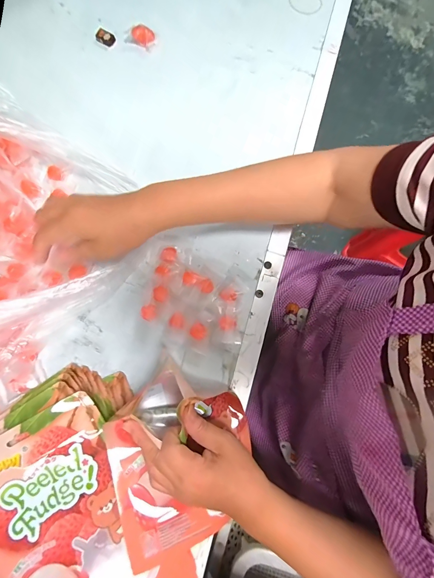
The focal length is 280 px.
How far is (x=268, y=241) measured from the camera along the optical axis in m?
0.367

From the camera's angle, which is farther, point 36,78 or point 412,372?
point 36,78

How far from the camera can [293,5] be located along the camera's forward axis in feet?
1.468

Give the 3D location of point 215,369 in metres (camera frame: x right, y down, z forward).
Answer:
(-0.002, 0.099, 0.343)

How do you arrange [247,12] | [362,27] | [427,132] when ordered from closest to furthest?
1. [247,12]
2. [427,132]
3. [362,27]

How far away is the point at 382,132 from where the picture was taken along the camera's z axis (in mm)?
1082

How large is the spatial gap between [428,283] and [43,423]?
15.09 inches

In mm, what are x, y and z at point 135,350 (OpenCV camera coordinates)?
(-100, 76, 347)

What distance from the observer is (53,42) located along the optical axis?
17.40 inches

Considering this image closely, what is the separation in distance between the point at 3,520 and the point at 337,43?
2.401 ft

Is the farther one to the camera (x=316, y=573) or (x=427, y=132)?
(x=427, y=132)

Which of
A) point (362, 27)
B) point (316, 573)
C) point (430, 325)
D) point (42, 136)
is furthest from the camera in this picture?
point (362, 27)

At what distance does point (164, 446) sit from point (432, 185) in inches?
12.42

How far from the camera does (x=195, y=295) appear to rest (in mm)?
351

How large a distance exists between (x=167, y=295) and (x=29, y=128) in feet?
0.809

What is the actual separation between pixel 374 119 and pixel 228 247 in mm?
1136

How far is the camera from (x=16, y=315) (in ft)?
0.943

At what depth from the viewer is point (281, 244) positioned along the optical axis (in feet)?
1.218

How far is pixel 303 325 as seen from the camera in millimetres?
420

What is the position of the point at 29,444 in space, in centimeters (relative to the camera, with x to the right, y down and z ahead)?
(-19.5, 16.3, 29.4)

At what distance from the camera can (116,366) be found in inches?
13.52

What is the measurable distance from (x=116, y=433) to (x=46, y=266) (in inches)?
8.34

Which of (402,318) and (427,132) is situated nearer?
(402,318)
